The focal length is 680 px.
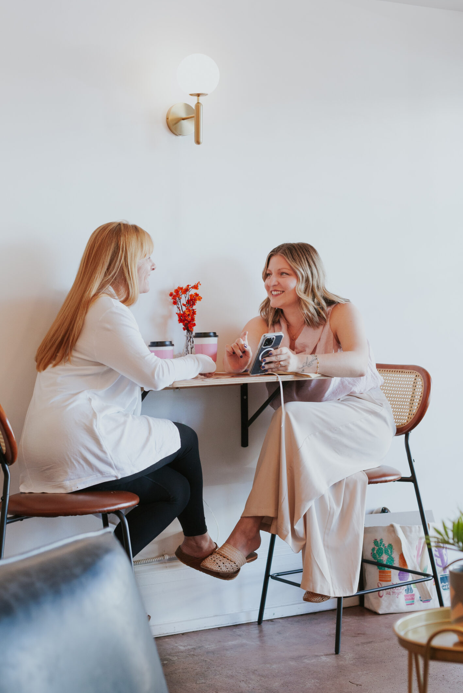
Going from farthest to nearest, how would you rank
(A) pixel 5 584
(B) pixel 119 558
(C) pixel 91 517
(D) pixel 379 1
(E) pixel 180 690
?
(D) pixel 379 1, (C) pixel 91 517, (E) pixel 180 690, (B) pixel 119 558, (A) pixel 5 584

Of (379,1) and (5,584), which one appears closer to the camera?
(5,584)

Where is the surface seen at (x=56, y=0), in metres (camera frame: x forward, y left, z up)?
(2.52, 0.65, 1.29)

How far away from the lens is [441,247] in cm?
317

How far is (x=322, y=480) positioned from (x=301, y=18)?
6.43 feet

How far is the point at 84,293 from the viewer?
2245mm

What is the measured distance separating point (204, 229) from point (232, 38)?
813mm

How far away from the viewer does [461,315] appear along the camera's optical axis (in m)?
3.21

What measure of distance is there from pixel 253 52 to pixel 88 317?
1.41 m

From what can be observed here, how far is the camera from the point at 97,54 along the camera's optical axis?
8.42ft

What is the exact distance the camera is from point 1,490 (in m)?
2.46

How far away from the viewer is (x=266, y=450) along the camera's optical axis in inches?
93.8

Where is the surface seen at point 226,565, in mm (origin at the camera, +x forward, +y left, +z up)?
(2338, 17, -749)

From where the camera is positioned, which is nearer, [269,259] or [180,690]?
[180,690]

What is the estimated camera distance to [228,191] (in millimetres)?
2769

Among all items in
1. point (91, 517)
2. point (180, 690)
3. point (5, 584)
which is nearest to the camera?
point (5, 584)

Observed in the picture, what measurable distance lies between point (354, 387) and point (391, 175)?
1.08 metres

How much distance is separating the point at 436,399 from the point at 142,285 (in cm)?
152

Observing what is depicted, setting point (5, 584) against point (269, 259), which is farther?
point (269, 259)

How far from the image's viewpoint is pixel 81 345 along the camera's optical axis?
86.5 inches

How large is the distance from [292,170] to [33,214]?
1.09m

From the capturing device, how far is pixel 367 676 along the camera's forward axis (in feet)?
7.21

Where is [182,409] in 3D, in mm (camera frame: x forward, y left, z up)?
(2695, 193, -249)
